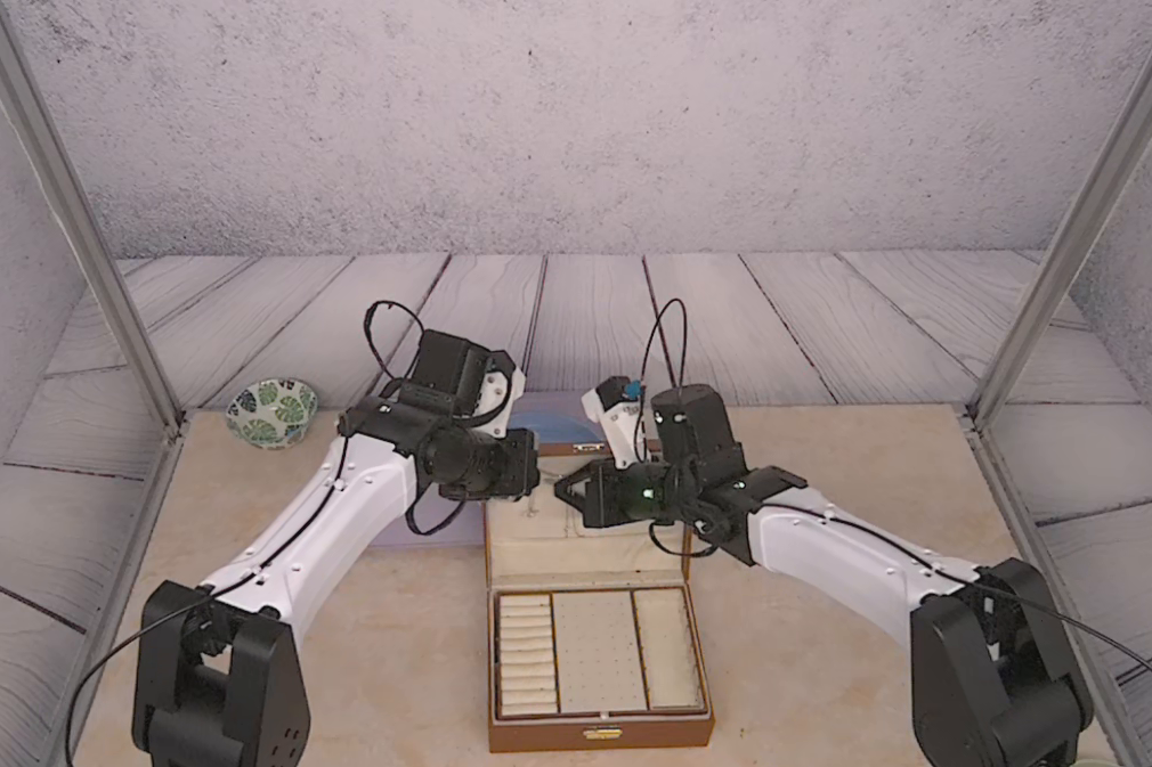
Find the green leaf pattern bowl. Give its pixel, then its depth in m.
(270, 411), 1.218 m
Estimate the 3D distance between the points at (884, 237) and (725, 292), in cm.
19.9
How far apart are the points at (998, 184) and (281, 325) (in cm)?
90.8
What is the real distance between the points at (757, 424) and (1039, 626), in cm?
71.2
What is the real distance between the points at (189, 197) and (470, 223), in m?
0.332
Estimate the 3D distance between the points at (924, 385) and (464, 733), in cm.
82.4
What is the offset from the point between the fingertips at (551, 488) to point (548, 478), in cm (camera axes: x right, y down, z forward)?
-0.4, -1.1, 0.0
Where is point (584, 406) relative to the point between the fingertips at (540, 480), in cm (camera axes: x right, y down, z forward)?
4.5, -7.5, -3.6
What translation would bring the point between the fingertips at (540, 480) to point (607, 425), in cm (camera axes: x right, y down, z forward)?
6.7, -5.5, -4.9
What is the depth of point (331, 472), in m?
0.615
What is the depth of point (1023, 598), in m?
0.537
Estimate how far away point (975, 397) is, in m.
1.246
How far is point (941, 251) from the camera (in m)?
1.076
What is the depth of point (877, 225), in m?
1.051
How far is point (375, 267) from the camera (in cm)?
109.5
